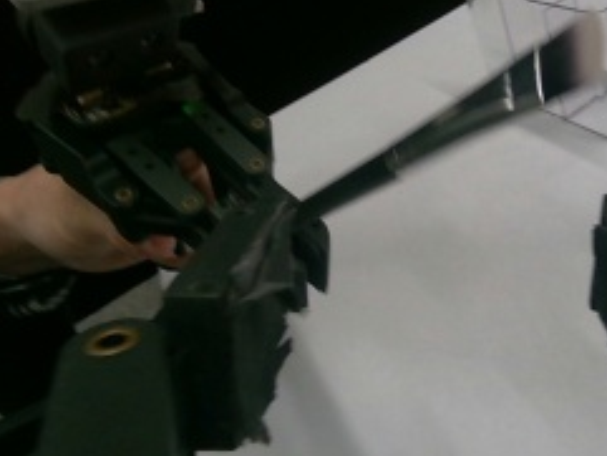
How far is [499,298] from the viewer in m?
0.273

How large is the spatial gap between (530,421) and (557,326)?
0.162ft

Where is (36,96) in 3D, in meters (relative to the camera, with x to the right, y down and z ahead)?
(-0.099, -0.050, 0.222)

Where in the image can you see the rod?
(452, 129)

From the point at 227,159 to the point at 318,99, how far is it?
327mm

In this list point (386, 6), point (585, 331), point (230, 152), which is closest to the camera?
point (230, 152)

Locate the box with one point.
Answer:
(575,23)

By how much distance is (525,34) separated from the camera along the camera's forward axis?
0.324 m

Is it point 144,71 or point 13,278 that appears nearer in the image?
point 144,71

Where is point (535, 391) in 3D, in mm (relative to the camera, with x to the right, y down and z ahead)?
(102, 72, 230)

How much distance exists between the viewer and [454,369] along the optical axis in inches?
10.12

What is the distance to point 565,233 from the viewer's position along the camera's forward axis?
28.1 cm

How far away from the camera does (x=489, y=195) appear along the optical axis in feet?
1.082

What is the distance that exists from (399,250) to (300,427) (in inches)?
4.62

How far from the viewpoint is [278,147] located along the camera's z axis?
485mm

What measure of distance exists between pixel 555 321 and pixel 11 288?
277 mm

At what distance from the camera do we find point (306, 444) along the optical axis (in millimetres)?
267

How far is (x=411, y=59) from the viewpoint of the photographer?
49.8 cm

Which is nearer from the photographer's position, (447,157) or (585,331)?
(585,331)
